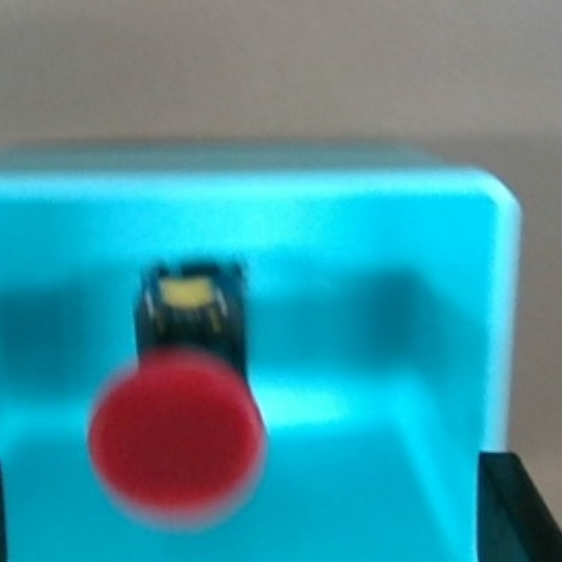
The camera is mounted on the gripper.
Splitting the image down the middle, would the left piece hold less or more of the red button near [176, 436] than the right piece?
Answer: more
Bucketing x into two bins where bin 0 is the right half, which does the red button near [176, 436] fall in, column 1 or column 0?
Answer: column 1
